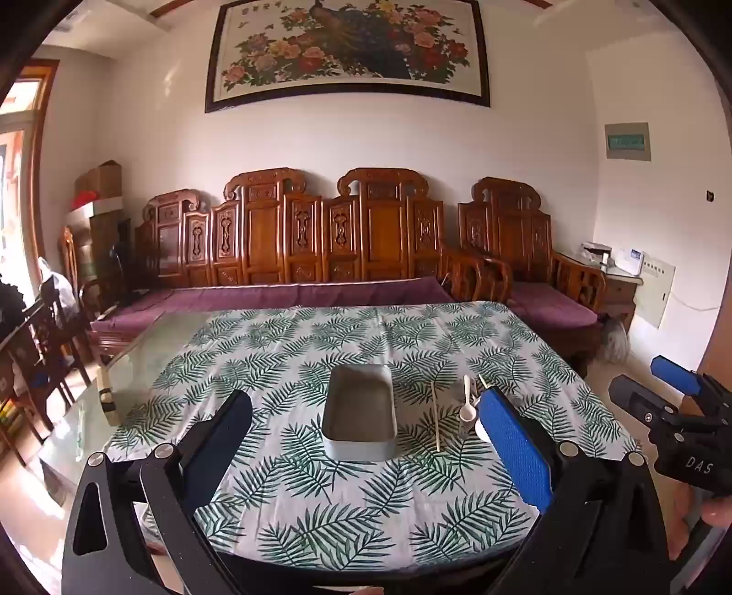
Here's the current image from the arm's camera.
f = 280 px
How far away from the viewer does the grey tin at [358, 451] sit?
40 cm, roughly.
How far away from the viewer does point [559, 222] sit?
161 cm, roughly.
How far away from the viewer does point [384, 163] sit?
148 cm, roughly.
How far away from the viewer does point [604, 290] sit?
109 cm, roughly.
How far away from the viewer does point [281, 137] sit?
139 cm, roughly.
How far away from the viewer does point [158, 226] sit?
147 cm, roughly.
